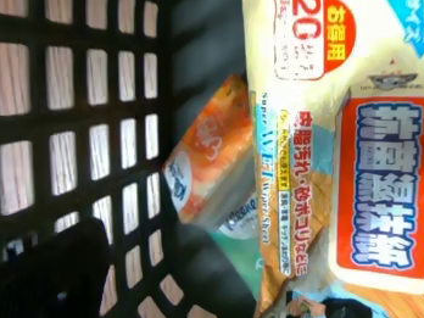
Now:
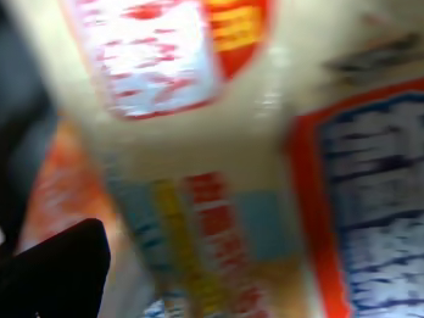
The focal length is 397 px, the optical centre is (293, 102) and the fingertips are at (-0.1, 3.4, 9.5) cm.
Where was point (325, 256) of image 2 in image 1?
[347, 185]
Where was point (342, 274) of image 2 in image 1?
[354, 202]
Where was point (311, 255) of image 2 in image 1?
[339, 181]
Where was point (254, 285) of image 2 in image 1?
[308, 186]
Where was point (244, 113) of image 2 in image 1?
[330, 89]
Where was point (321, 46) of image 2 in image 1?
[369, 69]
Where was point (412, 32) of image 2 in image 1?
[413, 73]
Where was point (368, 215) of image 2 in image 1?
[375, 166]
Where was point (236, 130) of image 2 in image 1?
[325, 96]
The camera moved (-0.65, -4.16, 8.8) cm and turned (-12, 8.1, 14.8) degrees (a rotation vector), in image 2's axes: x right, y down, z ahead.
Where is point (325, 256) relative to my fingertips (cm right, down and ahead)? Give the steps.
In image 1: (347, 185)
Lens distortion: small
With the camera's turn undone = (347, 185) rotated by (12, -8.1, -14.8) degrees = (299, 92)
Disparity in y = 92 − 256 = -164 px
Pixels from centre = 92 − 102 = -10 px
Depth = (focal length × move down − pixels from centre × move ahead) / disparity = (397 × (-4.16) − (-10) × 8.8) / (-164) = (-1651.52 − (-88)) / (-164) = -1563.52 / (-164) = 9.5 cm
Right of the camera = (x − centre x) × depth / focal length = (325 − 293) × 9.5 / 397 = 0.8 cm
Down from the camera = (y − centre y) × depth / focal length = (256 − 102) × 9.5 / 397 = 3.7 cm
From the fingertips = (right, down, depth) − fingertips = (0.8, 3.7, 9.5) − (-0.1, 3.4, 9.5) = (0.9, 0.3, 0.0) cm
Between the fingers? yes
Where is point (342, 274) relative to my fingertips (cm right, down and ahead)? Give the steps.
In image 1: (354, 202)
Lens distortion: small
With the camera's turn undone = (354, 202) rotated by (12, -8.1, -14.8) degrees = (309, 106)
Disparity in y = 106 − 274 = -168 px
Pixels from centre = 106 − 102 = 4 px
Depth = (focal length × move down − pixels from centre × move ahead) / disparity = (397 × (-4.16) − 4 × 8.8) / (-168) = (-1651.52 − 35.2) / (-168) = -1686.72 / (-168) = 10.0 cm
Right of the camera = (x − centre x) × depth / focal length = (342 − 293) × 10.0 / 397 = 1.2 cm
Down from the camera = (y − centre y) × depth / focal length = (274 − 102) × 10.0 / 397 = 4.3 cm
From the fingertips = (right, down, depth) − fingertips = (1.2, 4.3, 10.0) − (-0.1, 3.4, 9.5) = (1.3, 0.9, 0.5) cm
Between the fingers? maybe
